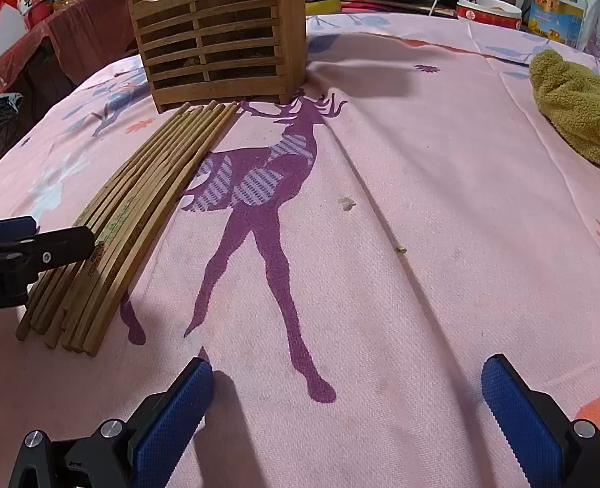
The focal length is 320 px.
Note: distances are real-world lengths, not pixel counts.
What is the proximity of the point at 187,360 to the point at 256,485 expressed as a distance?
55mm

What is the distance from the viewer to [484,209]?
0.469 ft

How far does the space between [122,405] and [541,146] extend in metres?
0.29

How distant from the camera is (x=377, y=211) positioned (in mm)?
150

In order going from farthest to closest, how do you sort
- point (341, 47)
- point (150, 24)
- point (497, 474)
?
point (341, 47), point (150, 24), point (497, 474)

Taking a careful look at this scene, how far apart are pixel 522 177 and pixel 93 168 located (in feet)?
1.04

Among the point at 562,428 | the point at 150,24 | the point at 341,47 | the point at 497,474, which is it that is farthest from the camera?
the point at 341,47

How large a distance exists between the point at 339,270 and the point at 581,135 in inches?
8.21

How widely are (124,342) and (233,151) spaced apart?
133mm

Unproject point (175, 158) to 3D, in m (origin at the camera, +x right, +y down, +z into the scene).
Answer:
(-0.086, -0.058, 0.205)

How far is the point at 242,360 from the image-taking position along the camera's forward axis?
4.48 inches

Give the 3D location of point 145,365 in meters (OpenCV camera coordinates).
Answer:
(-0.066, 0.048, 0.118)

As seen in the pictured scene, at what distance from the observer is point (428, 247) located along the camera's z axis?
0.434ft

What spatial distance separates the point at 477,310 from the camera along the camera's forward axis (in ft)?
0.36

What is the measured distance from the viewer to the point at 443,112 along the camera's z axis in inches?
8.16

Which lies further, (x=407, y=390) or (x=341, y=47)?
(x=341, y=47)

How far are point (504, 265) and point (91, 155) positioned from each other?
1.067 feet

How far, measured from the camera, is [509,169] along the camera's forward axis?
0.528 ft

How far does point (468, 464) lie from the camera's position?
75mm

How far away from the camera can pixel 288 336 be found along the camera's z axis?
11.7cm

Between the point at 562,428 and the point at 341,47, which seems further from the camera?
the point at 341,47

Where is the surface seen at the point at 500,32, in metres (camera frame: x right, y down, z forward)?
(0.289, -0.339, 0.349)

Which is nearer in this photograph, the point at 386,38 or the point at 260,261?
the point at 260,261
